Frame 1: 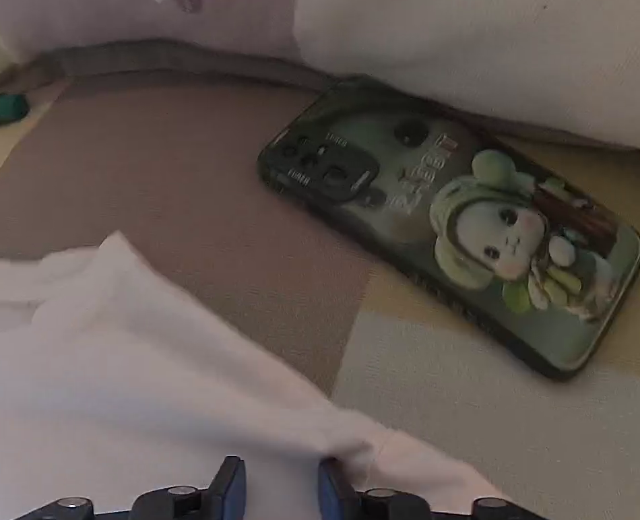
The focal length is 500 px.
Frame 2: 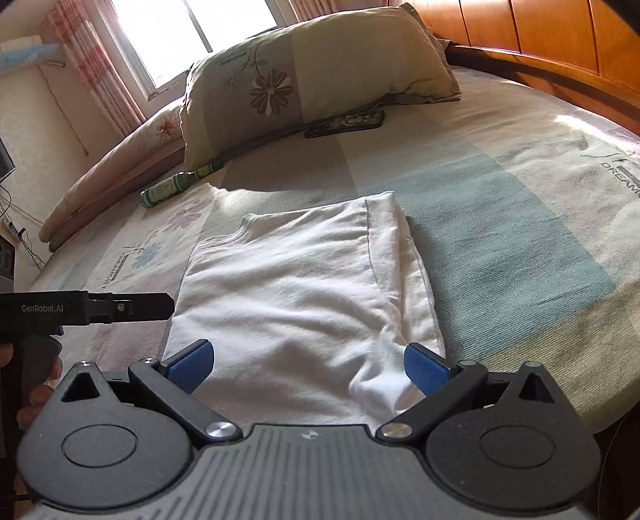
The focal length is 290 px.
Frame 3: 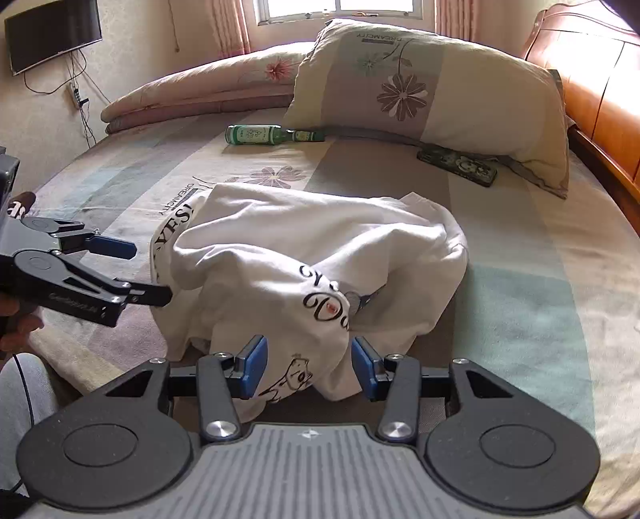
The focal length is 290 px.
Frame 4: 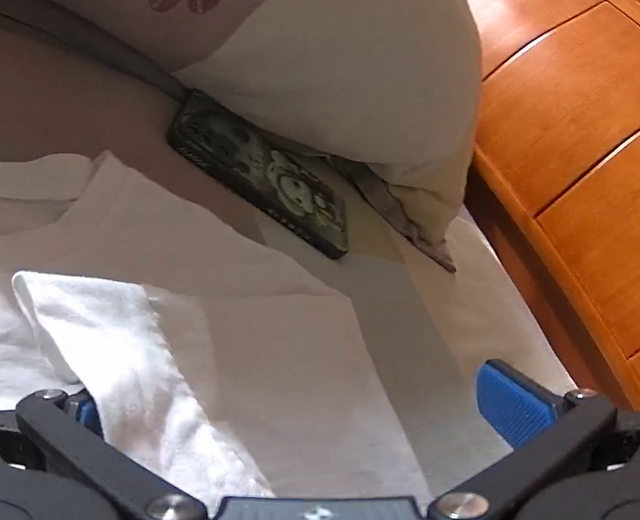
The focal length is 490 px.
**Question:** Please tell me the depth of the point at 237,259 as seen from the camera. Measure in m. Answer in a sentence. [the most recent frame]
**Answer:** The camera's distance to the point at 237,259 comes out to 0.271 m.

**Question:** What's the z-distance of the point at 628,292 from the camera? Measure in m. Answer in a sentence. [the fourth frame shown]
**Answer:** The point at 628,292 sits 0.596 m from the camera.

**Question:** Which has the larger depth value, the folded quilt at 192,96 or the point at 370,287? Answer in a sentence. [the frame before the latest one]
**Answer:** Ranking the folded quilt at 192,96 and the point at 370,287 by depth, the farther comes out as the folded quilt at 192,96.

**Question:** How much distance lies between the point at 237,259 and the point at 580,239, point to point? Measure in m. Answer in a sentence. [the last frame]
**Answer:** The straight-line distance between the point at 237,259 and the point at 580,239 is 0.578 m.

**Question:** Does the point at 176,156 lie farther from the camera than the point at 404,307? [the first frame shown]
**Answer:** yes

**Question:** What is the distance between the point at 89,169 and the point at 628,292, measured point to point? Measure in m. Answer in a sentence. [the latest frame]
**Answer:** The point at 89,169 and the point at 628,292 are 0.670 m apart.

